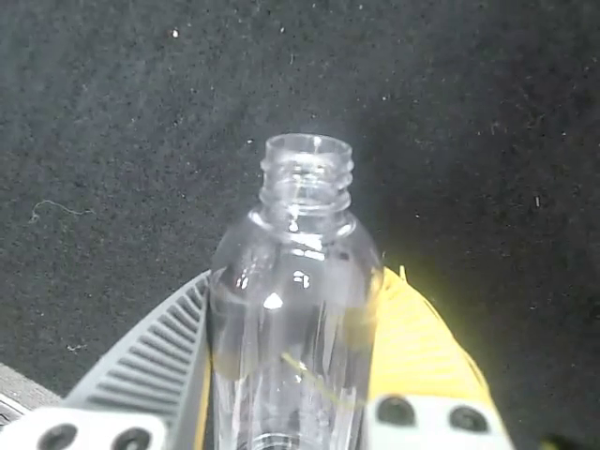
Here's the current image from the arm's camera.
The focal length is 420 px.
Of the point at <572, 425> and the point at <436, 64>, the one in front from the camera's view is the point at <436, 64>.
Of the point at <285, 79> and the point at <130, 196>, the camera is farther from the point at <130, 196>.
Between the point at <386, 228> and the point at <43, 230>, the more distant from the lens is the point at <43, 230>.
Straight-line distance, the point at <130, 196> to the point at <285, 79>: 83 millimetres.
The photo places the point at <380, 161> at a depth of 162 millimetres.
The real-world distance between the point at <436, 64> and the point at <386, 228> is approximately 62 millimetres.
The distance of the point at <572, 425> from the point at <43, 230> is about 246 millimetres.
